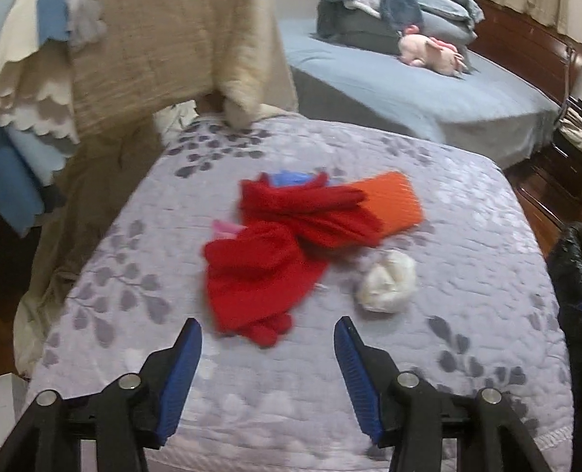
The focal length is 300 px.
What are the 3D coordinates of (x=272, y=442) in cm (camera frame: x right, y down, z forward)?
(-1.1, 15.3, 18.2)

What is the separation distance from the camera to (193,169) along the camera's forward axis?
38.7 centimetres

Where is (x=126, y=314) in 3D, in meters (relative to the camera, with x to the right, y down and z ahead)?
(-0.153, 0.074, 0.242)

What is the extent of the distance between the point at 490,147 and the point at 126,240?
123.1 centimetres

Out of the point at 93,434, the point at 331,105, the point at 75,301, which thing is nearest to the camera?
the point at 93,434

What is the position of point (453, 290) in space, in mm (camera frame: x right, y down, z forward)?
(175, 56, 280)

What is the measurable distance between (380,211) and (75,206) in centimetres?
123.6

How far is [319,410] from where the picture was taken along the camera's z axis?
0.662 ft

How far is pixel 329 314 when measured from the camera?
260 millimetres

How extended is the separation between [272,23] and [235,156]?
25.1cm

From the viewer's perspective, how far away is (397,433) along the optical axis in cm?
6.1

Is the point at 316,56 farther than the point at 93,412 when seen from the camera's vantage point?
Yes

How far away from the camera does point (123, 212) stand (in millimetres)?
331

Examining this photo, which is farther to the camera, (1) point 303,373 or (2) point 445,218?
(2) point 445,218

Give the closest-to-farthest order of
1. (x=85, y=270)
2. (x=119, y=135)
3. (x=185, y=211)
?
(x=85, y=270) < (x=185, y=211) < (x=119, y=135)

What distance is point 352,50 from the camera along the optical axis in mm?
1130

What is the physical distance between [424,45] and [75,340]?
4.738 feet

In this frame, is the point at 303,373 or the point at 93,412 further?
the point at 303,373

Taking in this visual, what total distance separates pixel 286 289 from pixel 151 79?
1.355 feet

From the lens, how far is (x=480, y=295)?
276mm

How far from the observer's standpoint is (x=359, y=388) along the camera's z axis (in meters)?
0.083

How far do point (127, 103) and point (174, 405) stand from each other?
0.496 metres

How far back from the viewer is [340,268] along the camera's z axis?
0.966ft
